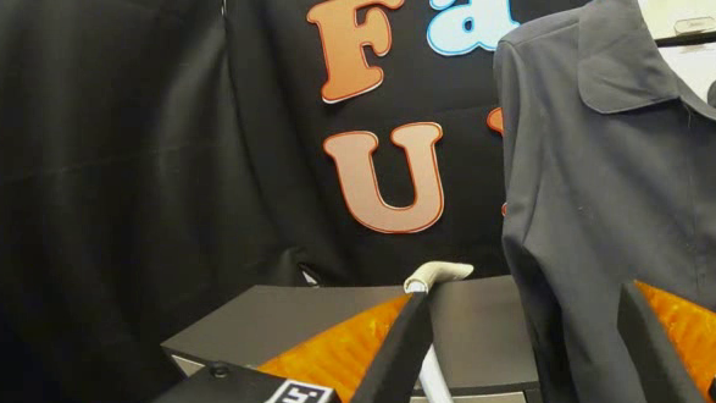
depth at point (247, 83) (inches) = 47.9
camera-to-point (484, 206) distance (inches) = 41.1
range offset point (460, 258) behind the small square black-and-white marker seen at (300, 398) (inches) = 40.7
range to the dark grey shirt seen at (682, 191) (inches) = 11.2
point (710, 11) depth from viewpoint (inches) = 9.5
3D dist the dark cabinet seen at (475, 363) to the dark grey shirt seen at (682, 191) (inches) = 12.3
